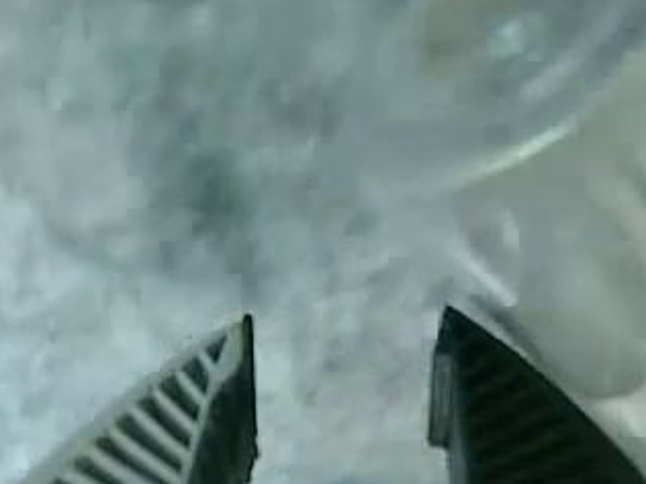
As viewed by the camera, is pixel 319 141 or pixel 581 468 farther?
pixel 319 141

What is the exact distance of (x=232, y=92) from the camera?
114mm

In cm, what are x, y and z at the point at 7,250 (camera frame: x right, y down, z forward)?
(-4.2, 0.1, 12.3)

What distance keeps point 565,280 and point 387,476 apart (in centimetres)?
4.2

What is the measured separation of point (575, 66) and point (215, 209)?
50 millimetres

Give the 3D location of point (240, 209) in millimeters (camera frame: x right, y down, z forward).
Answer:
(-11, -4, 121)

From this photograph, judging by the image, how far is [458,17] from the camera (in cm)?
11.1

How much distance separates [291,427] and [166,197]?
4.2cm

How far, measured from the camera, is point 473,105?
11.6 centimetres

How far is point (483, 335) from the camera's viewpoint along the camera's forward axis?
12.0 cm

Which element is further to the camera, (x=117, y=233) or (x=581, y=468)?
(x=117, y=233)

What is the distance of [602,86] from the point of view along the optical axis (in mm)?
116

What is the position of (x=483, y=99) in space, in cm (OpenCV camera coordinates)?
(2.0, -1.8, 11.6)

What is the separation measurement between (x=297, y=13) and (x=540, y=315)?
0.187 feet

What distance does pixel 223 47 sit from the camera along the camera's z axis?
111 millimetres

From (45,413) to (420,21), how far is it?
0.078 metres

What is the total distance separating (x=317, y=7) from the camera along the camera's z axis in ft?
0.357

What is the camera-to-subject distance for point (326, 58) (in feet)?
0.367

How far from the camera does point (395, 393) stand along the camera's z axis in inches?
5.40

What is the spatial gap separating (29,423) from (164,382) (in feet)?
0.120
